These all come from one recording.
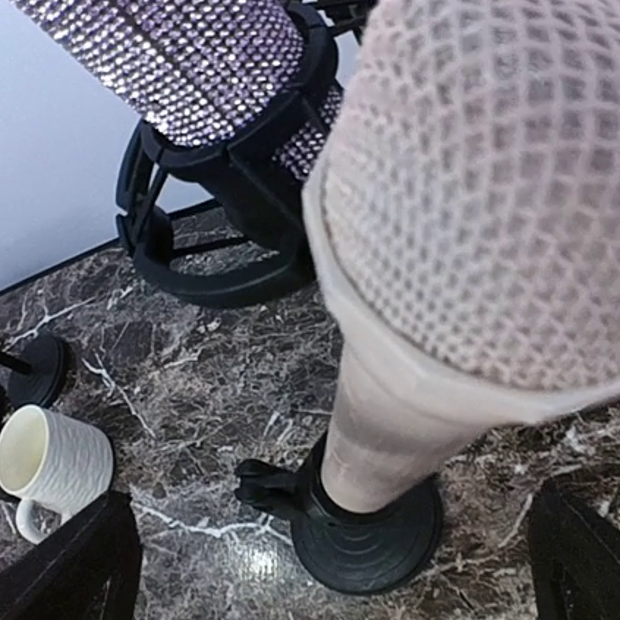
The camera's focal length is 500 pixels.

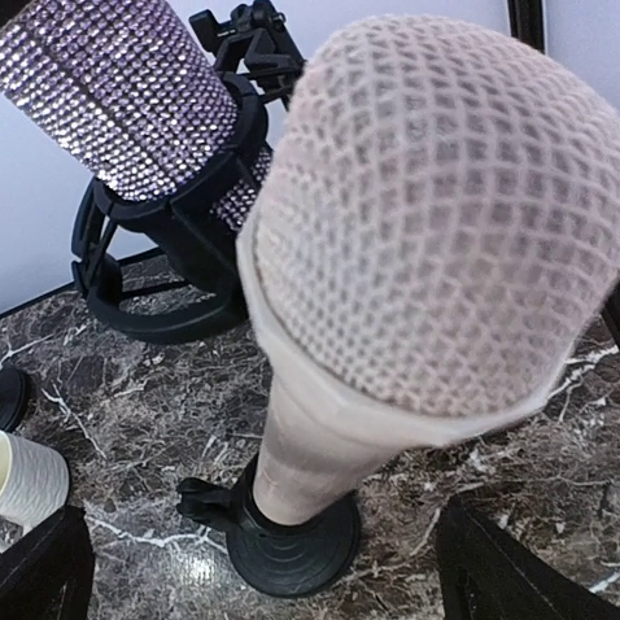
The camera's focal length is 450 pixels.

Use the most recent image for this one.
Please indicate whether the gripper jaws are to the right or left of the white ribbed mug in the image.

Right.

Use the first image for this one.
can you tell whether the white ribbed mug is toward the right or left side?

Left.

